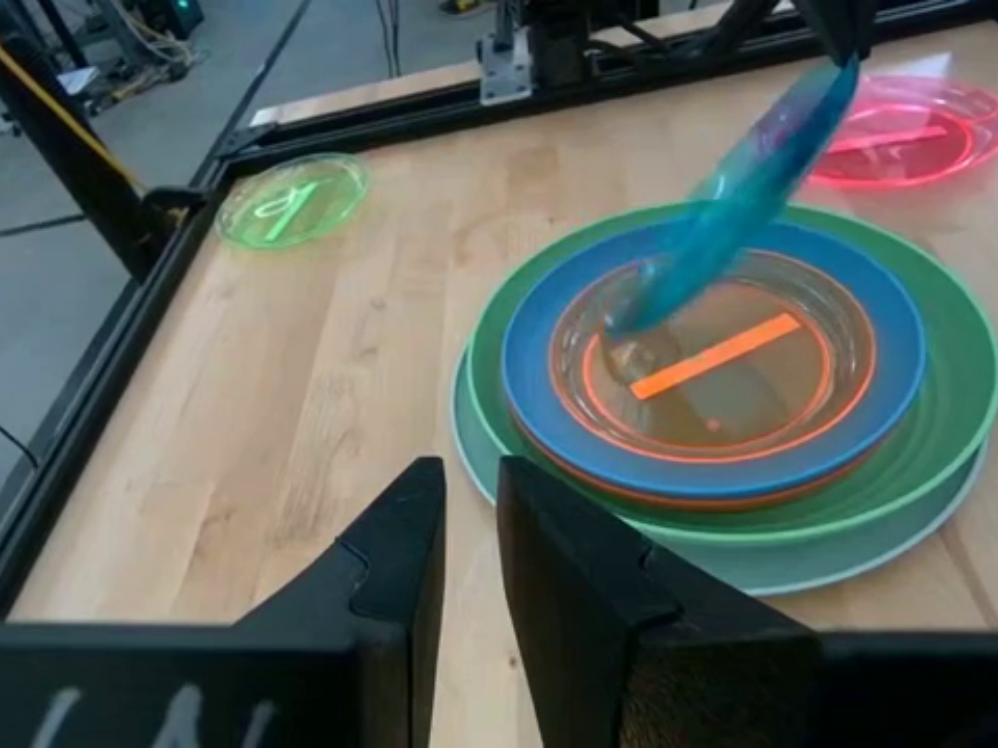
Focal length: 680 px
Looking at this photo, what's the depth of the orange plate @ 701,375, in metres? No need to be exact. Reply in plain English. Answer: The camera is separated from the orange plate @ 701,375 by 0.36m.
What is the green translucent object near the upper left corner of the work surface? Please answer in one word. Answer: Plate
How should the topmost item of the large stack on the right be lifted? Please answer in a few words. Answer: Gently, by its rim.
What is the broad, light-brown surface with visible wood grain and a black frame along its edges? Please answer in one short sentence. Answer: It is a wooden tabletop.
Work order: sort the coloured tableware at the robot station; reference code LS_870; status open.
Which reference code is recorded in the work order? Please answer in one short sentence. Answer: The recorded reference code is LS_870.
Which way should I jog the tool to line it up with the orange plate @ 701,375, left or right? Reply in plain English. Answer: Aligning the TCP with the orange plate @ 701,375 requires a shift to the right.
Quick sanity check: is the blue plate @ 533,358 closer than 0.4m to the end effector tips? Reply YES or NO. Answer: YES
